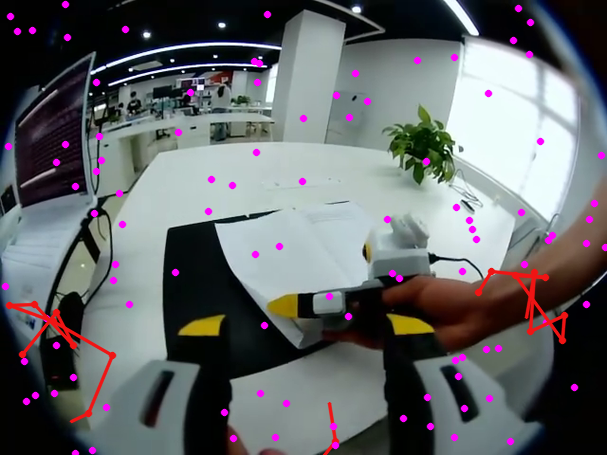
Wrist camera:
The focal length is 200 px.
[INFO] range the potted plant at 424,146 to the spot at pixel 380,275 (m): 0.830
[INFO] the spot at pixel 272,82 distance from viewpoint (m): 5.574
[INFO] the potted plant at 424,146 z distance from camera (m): 0.738
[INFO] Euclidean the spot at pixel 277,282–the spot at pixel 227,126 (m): 4.984
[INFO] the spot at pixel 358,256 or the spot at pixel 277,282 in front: spot at pixel 277,282
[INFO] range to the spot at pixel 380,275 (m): 0.189
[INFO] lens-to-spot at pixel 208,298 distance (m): 0.255
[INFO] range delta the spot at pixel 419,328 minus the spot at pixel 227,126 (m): -4.087
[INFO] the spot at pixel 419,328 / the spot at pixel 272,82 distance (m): 7.617
